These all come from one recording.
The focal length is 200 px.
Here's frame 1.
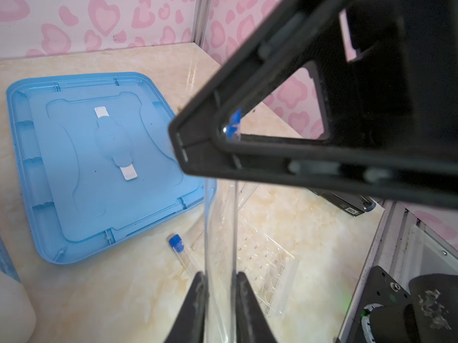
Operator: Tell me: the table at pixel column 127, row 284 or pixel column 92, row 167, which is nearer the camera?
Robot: From the camera's viewpoint, the closer of the table at pixel column 127, row 284 and pixel column 92, row 167 is the table at pixel column 127, row 284.
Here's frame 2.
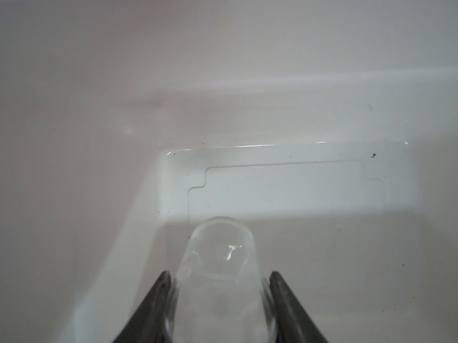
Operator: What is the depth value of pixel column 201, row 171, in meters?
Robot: From where the picture was taken, pixel column 201, row 171 is about 0.214 m away.
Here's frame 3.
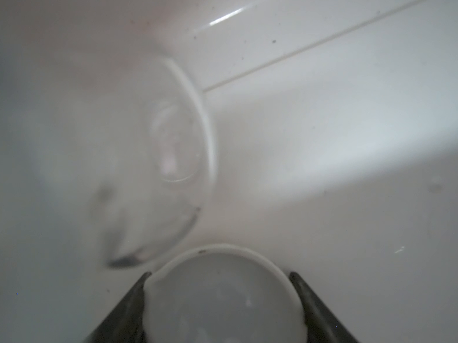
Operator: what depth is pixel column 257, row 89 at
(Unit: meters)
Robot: The image puts pixel column 257, row 89 at a depth of 0.081 m.
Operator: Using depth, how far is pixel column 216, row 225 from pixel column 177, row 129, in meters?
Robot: The Euclidean distance from pixel column 216, row 225 to pixel column 177, row 129 measures 0.045 m.
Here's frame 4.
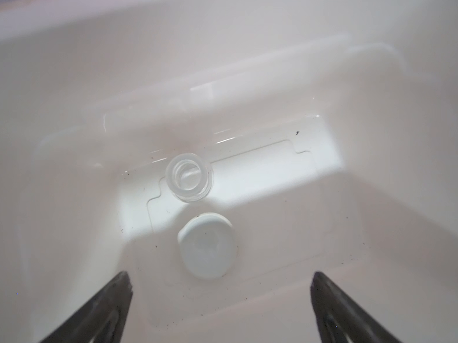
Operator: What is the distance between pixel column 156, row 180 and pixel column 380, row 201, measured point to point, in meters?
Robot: The distance separating pixel column 156, row 180 and pixel column 380, row 201 is roughly 0.253 m.
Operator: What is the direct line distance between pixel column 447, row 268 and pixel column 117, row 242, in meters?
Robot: The distance separating pixel column 447, row 268 and pixel column 117, row 242 is roughly 0.310 m.
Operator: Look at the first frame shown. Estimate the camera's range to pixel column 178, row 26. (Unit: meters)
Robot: The camera is separated from pixel column 178, row 26 by 0.612 m.
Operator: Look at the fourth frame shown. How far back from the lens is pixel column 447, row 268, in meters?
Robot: Pixel column 447, row 268 has a depth from the camera of 0.169 m.
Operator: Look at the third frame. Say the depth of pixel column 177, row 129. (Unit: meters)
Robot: The estimated depth of pixel column 177, row 129 from the camera is 0.086 m.
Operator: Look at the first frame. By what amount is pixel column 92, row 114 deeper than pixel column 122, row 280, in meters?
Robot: The range offset of pixel column 92, row 114 beyond pixel column 122, row 280 is 0.114 m.
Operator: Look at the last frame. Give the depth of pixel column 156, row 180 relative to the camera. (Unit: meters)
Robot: The camera depth at pixel column 156, row 180 is 0.236 m.
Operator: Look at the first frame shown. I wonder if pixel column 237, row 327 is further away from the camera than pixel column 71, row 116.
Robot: No
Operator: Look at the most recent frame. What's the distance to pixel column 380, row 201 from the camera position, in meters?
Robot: The distance between the camera and pixel column 380, row 201 comes out to 0.218 m.
